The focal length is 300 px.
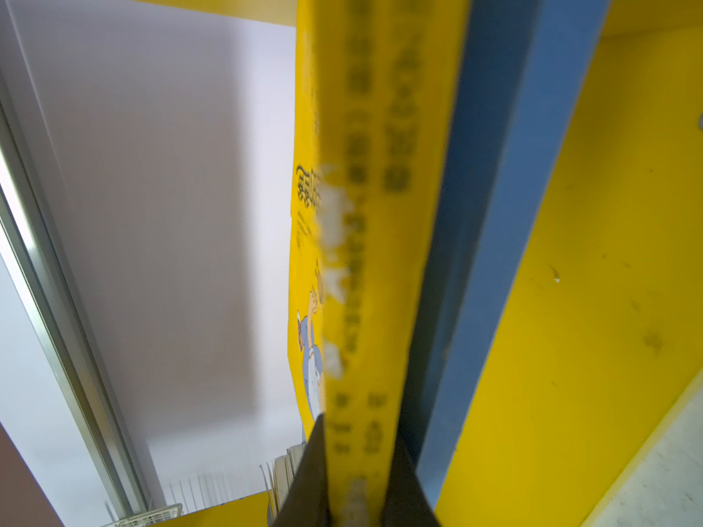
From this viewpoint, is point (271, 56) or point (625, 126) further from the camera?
point (271, 56)

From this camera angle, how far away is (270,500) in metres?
0.264

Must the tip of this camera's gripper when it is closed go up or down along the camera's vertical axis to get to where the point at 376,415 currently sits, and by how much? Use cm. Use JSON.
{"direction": "up", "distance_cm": 2.3}

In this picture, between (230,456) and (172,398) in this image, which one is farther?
(230,456)

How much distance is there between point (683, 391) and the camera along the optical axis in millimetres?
129

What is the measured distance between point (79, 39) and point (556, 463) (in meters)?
0.459

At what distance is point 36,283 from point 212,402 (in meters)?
0.250

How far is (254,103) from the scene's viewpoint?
11.58 inches

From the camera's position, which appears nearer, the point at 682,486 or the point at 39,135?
the point at 682,486

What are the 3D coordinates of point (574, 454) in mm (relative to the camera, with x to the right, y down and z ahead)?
(133, 106, 178)

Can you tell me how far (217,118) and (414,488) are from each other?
0.323 metres

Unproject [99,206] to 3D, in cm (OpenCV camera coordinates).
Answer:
(-24.8, -5.3, 29.0)

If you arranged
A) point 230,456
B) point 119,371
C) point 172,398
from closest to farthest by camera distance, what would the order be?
point 119,371, point 172,398, point 230,456

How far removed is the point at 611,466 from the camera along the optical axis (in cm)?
15.9

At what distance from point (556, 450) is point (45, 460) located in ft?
1.912

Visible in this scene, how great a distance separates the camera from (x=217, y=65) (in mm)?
272

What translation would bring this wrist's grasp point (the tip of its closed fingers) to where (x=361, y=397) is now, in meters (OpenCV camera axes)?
(0.002, -0.027, -0.045)

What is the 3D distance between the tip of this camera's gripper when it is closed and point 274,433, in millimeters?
483

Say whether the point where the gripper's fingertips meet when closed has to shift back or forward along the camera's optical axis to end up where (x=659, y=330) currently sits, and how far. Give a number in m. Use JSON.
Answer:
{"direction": "forward", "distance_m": 0.038}

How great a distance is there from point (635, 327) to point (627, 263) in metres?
0.029

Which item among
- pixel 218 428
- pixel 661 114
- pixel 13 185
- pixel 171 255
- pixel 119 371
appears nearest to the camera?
pixel 661 114

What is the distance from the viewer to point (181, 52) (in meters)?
0.260

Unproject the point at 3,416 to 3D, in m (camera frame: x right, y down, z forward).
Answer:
(-0.407, 0.167, 0.351)

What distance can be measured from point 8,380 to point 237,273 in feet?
0.877

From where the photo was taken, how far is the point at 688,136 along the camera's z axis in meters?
0.119

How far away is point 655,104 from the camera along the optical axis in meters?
0.127

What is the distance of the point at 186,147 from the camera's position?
0.292 meters
